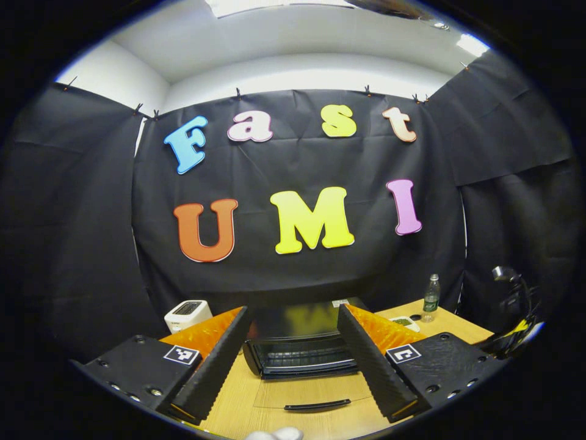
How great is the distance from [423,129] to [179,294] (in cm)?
158.4

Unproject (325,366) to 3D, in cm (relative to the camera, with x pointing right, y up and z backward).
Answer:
(8.0, -41.4, -35.0)

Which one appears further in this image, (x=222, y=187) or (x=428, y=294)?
(x=222, y=187)

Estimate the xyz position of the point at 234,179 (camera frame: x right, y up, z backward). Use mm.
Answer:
(-243, 190, -773)

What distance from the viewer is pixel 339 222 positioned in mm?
760

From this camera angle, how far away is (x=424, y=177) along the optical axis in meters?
0.78

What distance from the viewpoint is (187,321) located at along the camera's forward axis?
445 millimetres

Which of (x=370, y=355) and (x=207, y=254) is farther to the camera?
(x=207, y=254)

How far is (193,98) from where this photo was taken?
33.78 inches

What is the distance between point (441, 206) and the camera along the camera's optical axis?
771mm

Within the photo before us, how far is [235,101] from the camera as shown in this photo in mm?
816

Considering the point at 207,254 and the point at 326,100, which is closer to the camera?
the point at 207,254

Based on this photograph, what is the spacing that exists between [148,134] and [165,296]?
3.159 feet

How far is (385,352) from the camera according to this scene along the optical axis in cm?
6.3

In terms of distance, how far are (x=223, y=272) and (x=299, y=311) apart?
1.247 ft

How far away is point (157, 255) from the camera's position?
27.57 inches

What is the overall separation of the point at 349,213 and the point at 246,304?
0.59 meters

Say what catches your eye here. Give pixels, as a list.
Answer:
- wooden table [328, 397]
- glass door [304, 394]
